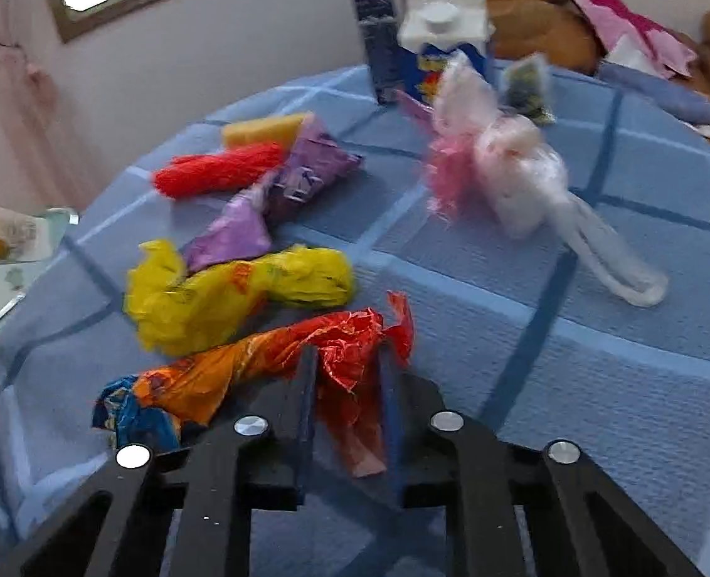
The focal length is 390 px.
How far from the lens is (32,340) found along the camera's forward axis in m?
0.19

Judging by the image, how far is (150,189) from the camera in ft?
1.02

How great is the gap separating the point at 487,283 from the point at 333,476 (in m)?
0.11

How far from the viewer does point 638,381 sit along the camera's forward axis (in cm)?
12.0

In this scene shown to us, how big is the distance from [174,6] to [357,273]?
5.043ft

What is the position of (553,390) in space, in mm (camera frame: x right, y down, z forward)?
(76, 41, 132)

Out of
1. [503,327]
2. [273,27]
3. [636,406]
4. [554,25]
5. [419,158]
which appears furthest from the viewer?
[273,27]

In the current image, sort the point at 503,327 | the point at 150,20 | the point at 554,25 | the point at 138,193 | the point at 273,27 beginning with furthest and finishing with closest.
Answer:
the point at 273,27, the point at 150,20, the point at 554,25, the point at 138,193, the point at 503,327

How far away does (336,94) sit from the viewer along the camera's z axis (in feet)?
1.30

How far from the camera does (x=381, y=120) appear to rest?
13.03 inches

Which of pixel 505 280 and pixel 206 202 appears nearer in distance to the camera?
pixel 505 280

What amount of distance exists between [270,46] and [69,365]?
70.76 inches

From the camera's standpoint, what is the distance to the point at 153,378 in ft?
0.45

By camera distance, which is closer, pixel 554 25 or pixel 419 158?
pixel 419 158

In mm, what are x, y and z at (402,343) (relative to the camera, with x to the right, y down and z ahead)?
(17, 19, 134)

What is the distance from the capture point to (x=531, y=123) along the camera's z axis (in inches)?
6.55

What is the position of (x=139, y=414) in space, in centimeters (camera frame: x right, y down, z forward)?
(-8.4, 5.2, 13.1)

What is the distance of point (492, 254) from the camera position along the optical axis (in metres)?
0.19

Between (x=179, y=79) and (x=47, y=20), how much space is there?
0.61 m

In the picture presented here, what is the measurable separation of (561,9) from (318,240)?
47.60 inches

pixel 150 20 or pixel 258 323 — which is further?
pixel 150 20

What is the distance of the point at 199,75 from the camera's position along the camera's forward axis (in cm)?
130.5

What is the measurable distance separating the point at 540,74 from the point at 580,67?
827mm
